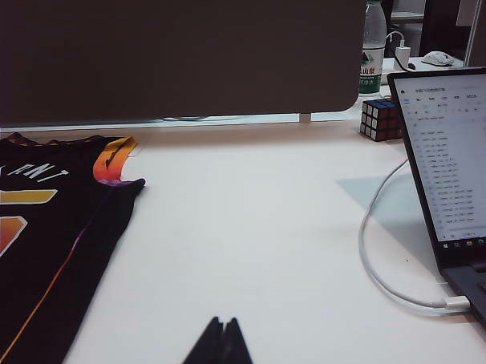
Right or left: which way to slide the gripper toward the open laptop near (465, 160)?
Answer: The open laptop near (465, 160) lies to the gripper's right.
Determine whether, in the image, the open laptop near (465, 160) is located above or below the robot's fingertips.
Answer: The open laptop near (465, 160) appears above the robot's fingertips in the image.
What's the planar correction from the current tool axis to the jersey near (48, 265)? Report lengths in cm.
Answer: The alignment correction needed for the jersey near (48, 265) in the gripper frame is 20.0cm to the left and 16.4cm down.
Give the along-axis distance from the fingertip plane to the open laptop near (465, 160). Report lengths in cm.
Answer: In the pointing direction, the distance still to close between the jaws and the open laptop near (465, 160) is 27.5cm.
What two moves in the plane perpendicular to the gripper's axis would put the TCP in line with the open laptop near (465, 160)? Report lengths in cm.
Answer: To center the open laptop near (465, 160) on the tool axis, the gripper moves 21.0cm to the right and 8.6cm down.
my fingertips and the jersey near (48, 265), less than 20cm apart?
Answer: No
